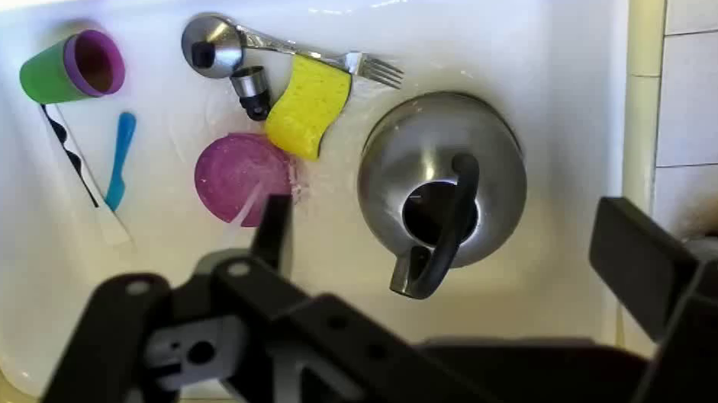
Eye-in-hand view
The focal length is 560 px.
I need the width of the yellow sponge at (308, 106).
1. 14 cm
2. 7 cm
2. 7 cm

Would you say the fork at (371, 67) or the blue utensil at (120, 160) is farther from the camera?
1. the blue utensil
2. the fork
1. the blue utensil

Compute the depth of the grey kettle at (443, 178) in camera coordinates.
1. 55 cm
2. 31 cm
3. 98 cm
1. 55 cm

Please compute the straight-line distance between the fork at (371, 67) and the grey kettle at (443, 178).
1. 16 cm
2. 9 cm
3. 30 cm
1. 16 cm

